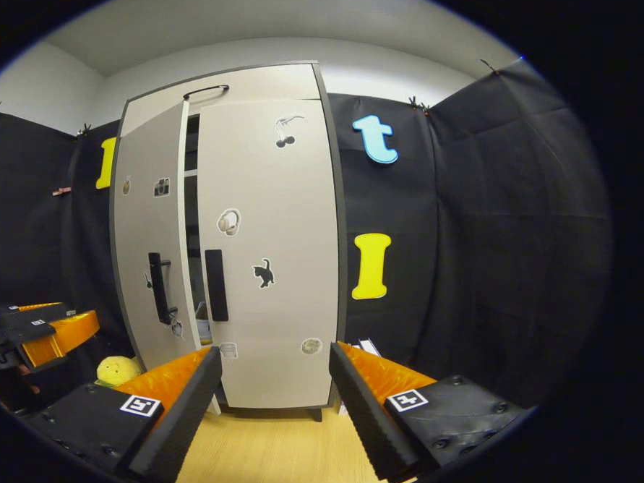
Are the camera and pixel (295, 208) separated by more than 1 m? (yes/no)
no
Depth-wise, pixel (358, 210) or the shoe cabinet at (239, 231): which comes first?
Closer: the shoe cabinet at (239, 231)
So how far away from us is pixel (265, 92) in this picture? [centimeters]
Roughly 41.4 cm.
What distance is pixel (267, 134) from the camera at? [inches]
The depth is 16.0 in.
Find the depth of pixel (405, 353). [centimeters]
Depth: 107.1 cm.
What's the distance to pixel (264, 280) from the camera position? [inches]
That's 16.2 in.
